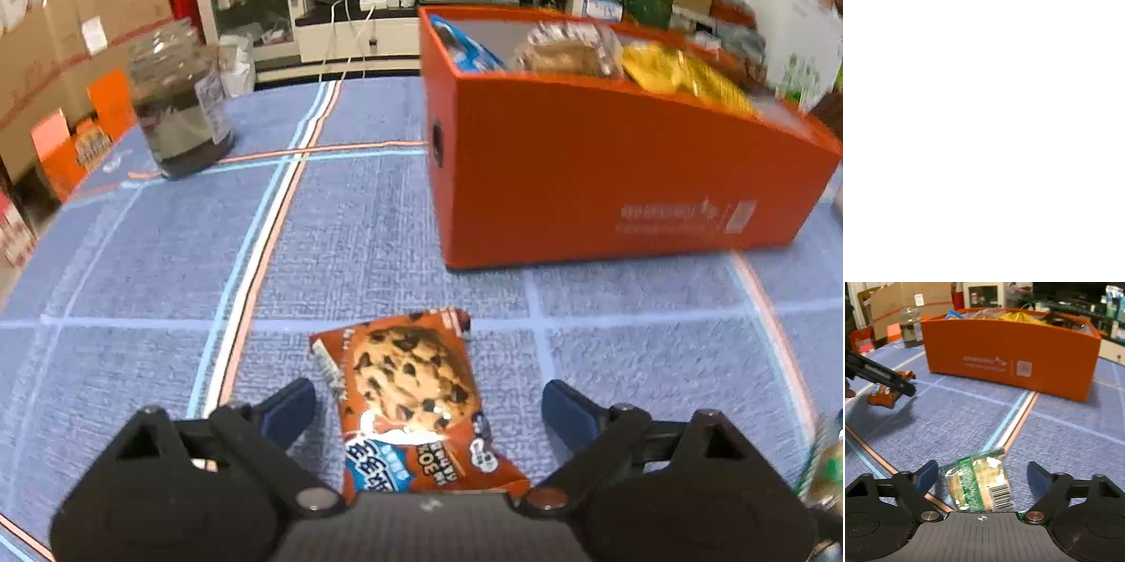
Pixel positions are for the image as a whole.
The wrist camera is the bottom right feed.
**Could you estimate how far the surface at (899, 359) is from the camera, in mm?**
The surface at (899, 359) sits about 409 mm away.

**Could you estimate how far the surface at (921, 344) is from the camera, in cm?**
Somewhere near 49.2 cm.

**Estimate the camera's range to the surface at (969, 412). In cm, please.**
The depth is 23.0 cm.

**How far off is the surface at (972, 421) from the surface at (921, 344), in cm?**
About 40.7 cm.

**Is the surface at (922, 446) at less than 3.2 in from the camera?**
no

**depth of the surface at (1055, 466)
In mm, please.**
Maybe 163 mm.

